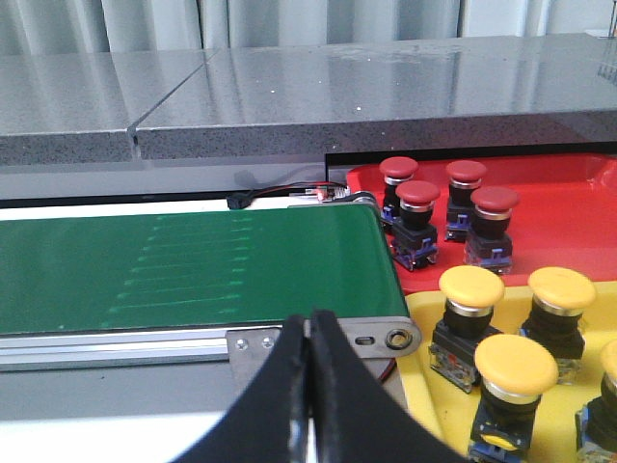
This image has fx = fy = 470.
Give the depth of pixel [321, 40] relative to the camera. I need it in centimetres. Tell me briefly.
In camera coordinates, pixel [321, 40] has a depth of 114.4 centimetres.
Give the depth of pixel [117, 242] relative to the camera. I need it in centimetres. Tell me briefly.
In camera coordinates, pixel [117, 242] has a depth of 37.6 centimetres.
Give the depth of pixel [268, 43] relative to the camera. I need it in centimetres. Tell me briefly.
In camera coordinates, pixel [268, 43] has a depth of 116.2 centimetres.
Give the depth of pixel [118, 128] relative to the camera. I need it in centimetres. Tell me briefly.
In camera coordinates, pixel [118, 128] has a depth of 55.1 centimetres.
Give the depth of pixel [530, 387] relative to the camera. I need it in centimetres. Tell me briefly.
In camera coordinates, pixel [530, 387] has a depth of 22.6 centimetres.
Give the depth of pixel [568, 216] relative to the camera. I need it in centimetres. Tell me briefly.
In camera coordinates, pixel [568, 216] has a depth of 51.9 centimetres.
